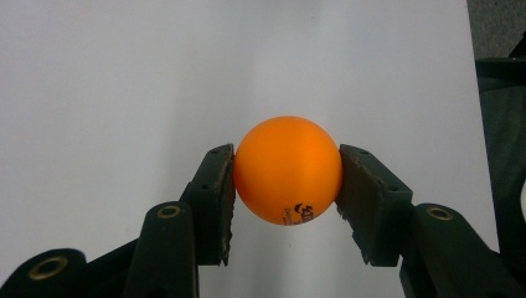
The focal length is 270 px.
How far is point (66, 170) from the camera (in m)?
0.236
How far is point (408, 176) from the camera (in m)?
0.185
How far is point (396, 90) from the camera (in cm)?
20.3
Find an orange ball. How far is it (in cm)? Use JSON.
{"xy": [287, 159], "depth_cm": 7.7}
